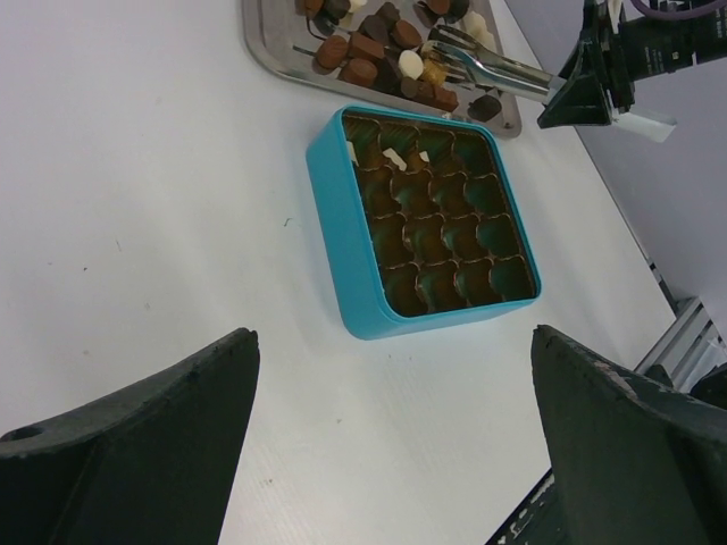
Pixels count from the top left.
### what is distance of pixel x=394, y=467 to the camera
37.5 centimeters

### what's the real distance pixel x=394, y=467 to pixel x=198, y=119
30.7 centimeters

### If you measured from the camera, would pixel x=591, y=89 or pixel x=307, y=443 be closer?
Pixel x=307, y=443

### How far is pixel x=189, y=49 from me, looking through this camera?
40.5 centimeters

### does the camera sit more than 100 centimeters from pixel x=235, y=76
No

### I'd like the distance from the camera to pixel x=198, y=119.
38.7 centimeters

### What's the z-distance of pixel x=244, y=123 from the camera?
40.8 centimeters

### Pixel x=307, y=443 is how far from pixel x=189, y=49?
32.1 centimeters

